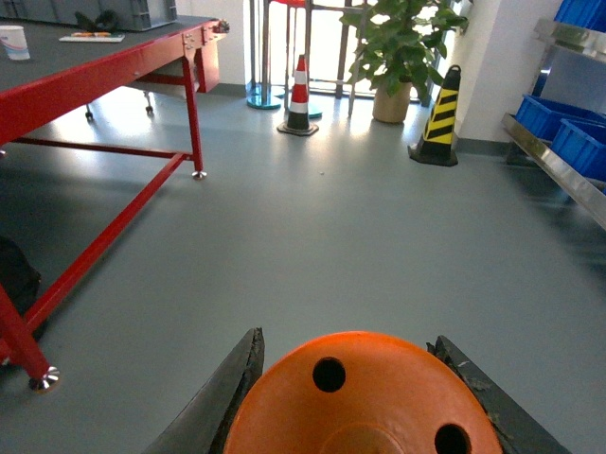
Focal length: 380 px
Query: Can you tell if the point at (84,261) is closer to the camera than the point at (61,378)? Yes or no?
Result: No
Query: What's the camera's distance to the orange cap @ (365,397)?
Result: 2.5 in
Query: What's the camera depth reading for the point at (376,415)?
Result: 2.5 in
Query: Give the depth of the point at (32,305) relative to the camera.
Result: 48.3 in
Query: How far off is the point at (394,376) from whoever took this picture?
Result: 2.6 in
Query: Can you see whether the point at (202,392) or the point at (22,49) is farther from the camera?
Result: The point at (22,49)
